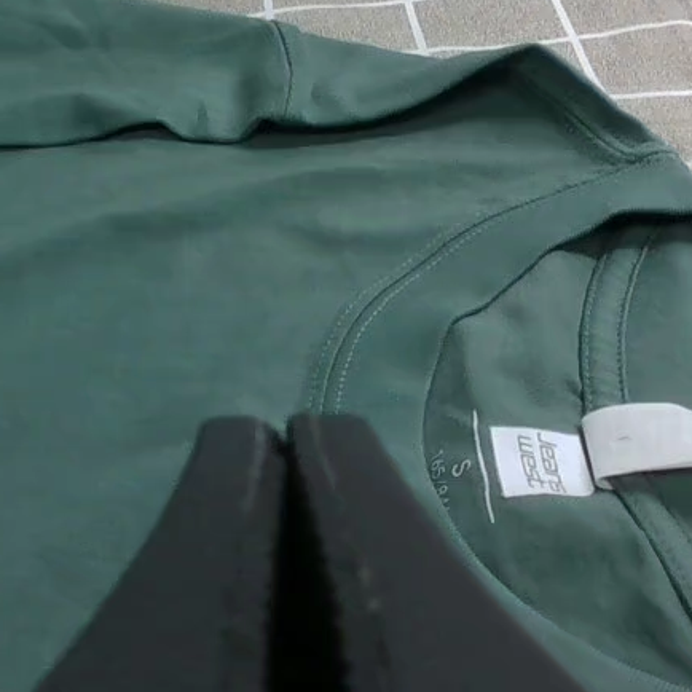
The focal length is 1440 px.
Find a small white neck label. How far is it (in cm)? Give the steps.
Pixel: (544, 469)
Edge pixels: (494, 462), (583, 459)
Apparent size = √((583 - 494)² + (462 - 459)²) = 89 px
Real size ≈ 1.9 cm
Distance = focal length · real size / apparent size = 1440 · 1.9 / 89 = 30.7 cm
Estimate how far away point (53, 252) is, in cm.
40.5
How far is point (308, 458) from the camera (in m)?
0.105
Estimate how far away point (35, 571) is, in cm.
31.2
